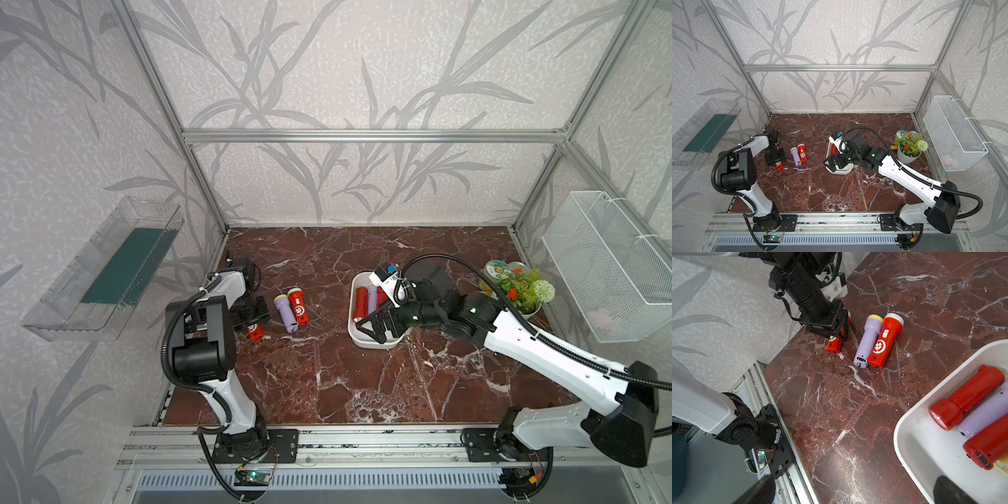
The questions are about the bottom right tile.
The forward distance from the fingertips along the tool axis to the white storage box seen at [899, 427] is 14.7 centimeters.
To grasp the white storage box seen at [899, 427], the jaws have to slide right.
